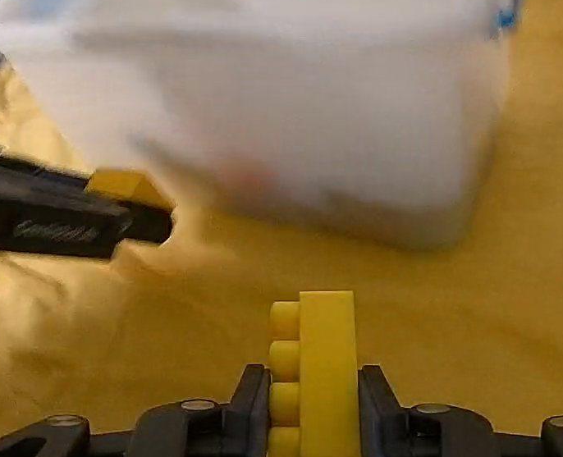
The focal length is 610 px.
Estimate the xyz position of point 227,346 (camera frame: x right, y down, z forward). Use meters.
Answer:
(-0.024, 0.053, 0.272)

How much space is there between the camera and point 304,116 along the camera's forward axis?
245mm

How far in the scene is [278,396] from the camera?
0.125 metres

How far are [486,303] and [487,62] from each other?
11.1 cm

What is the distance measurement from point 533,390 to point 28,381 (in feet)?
0.770

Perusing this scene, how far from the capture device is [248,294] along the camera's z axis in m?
0.296

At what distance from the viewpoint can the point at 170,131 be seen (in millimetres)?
296

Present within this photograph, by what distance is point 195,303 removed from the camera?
0.300 m

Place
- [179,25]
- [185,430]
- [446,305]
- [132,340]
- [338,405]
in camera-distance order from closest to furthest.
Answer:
[185,430]
[338,405]
[179,25]
[446,305]
[132,340]

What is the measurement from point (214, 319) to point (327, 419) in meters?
0.170

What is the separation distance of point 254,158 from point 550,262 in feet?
0.480

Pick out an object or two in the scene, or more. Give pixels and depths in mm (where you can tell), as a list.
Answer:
- bin (319, 15)
- long studded brick (316, 371): 129 mm

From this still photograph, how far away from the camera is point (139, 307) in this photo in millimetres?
306

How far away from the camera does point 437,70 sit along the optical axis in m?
0.206

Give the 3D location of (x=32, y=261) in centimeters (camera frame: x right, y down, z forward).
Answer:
(-15.1, 1.9, 34.9)

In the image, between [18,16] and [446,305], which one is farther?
[18,16]

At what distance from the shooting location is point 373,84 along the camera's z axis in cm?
21.4

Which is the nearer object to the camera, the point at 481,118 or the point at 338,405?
the point at 338,405
